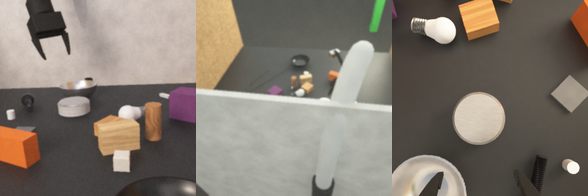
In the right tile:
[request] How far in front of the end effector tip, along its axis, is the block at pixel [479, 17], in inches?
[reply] 7.8in
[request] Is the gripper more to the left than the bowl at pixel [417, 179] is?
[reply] nope
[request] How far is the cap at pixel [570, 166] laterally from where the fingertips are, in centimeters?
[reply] 14.7cm right
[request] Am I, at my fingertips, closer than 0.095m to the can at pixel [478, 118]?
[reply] nope
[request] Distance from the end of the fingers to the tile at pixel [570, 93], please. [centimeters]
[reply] 22.4cm
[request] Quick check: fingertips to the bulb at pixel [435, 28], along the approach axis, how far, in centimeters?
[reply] 18.4cm
